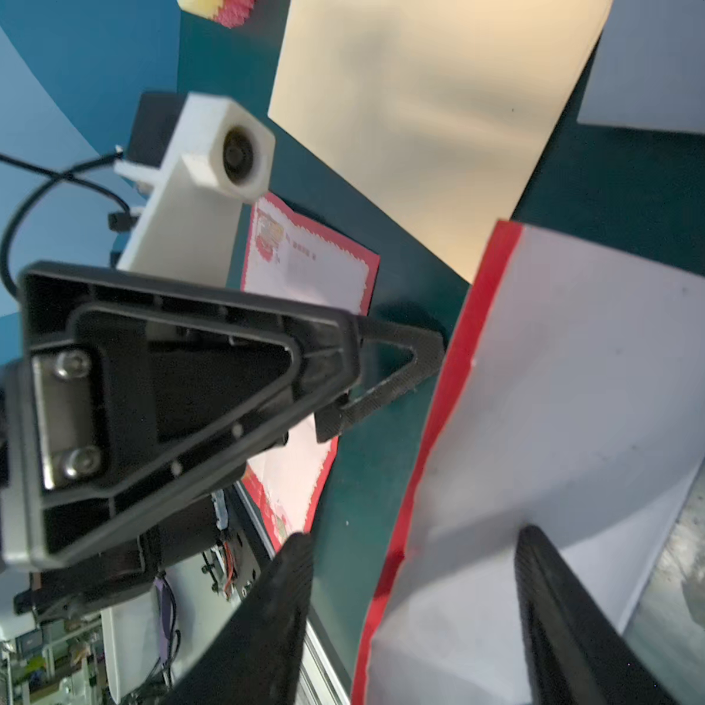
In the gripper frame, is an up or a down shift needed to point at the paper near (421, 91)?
up
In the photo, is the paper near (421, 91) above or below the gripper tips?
above
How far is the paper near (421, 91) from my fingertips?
177 millimeters
